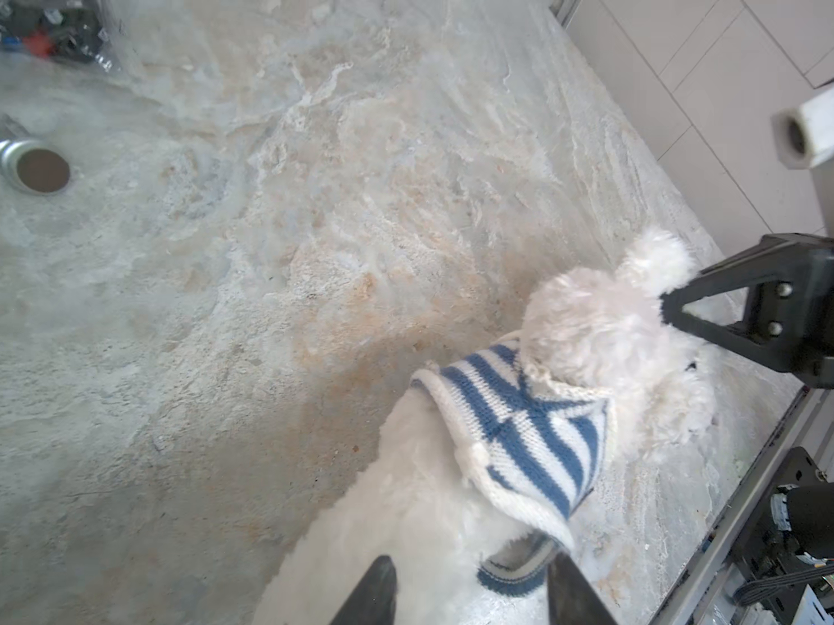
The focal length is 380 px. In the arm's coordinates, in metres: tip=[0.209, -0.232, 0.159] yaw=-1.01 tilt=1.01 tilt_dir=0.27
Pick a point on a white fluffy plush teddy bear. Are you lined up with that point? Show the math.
White fluffy plush teddy bear: at (506, 428)
Where the gripper would land if lowered straight down: (407, 575)
Offset right in the picture ≈ 0.036 m
Offset up in the picture ≈ 0.051 m
Picture right, in the arm's axes = (cos(yaw), sin(yaw)) = (cos(-1.01), sin(-1.01)) = (0.532, -0.847)
Picture up, in the arm's axes = (-sin(yaw), cos(yaw)) = (0.847, 0.532)
Move = offset right × picture right + offset up × picture up = 0.036 × (0.532, -0.847) + 0.051 × (0.847, 0.532) = (0.062, -0.003) m
New position = tip + move = (0.209, -0.232) + (0.062, -0.003) = (0.271, -0.235) m
Length of the move = √(0.062² + (-0.003)²) = 0.062 m
Lined up (within 0.02 m)? 0.062 ≥ 0.02, so no
